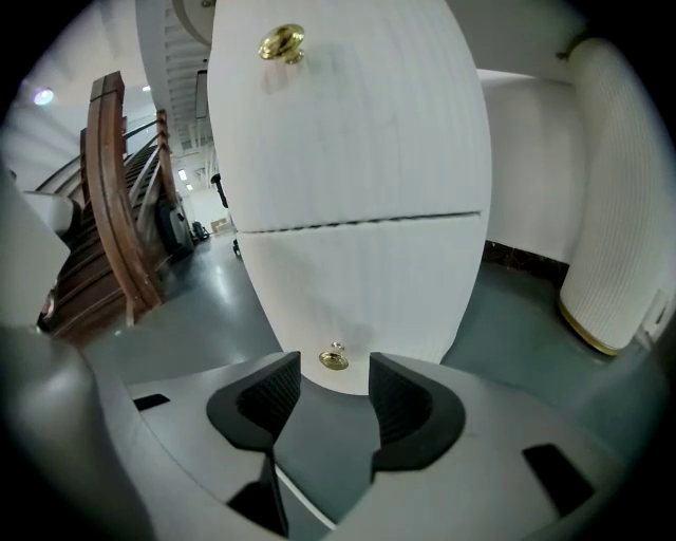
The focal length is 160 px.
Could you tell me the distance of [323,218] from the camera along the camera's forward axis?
0.304ft

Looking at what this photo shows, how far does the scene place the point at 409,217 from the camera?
0.089 m

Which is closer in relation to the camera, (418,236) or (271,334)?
(418,236)

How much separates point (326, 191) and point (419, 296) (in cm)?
10.1

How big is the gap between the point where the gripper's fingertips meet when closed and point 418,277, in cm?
8.2

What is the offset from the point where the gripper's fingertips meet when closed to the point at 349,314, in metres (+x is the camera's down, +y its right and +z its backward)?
(-0.020, 0.016, -0.018)

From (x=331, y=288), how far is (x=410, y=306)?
0.066 m

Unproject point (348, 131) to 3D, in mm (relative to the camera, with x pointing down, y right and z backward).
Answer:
(-72, 5, -65)

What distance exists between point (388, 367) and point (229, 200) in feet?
0.632

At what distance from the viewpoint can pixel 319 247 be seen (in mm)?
103

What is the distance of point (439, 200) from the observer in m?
0.085

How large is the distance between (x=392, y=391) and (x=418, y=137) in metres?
0.143

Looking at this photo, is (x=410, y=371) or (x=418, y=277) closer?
(x=410, y=371)

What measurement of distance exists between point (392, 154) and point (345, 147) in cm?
2.5

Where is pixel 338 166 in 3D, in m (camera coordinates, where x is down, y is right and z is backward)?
(-0.057, 0.000, -0.077)

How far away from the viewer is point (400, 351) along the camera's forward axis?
0.147 metres

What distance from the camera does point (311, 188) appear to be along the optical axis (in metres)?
0.086

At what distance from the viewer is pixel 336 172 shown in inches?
3.09

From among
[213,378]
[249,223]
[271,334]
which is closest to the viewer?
[213,378]

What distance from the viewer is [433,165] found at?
75 mm

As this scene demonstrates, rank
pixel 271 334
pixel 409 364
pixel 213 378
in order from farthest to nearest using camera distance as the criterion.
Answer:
pixel 271 334
pixel 409 364
pixel 213 378

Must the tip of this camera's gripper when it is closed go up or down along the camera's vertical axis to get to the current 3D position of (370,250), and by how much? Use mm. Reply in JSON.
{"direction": "up", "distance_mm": 67}

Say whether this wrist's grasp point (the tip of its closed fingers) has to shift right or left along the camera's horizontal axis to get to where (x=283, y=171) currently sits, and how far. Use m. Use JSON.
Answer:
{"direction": "left", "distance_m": 0.026}

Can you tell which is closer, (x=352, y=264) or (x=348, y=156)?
(x=348, y=156)

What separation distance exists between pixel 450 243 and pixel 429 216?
0.030 meters

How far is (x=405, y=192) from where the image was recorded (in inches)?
3.21

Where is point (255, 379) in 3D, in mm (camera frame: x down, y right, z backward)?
(52, -41, -64)
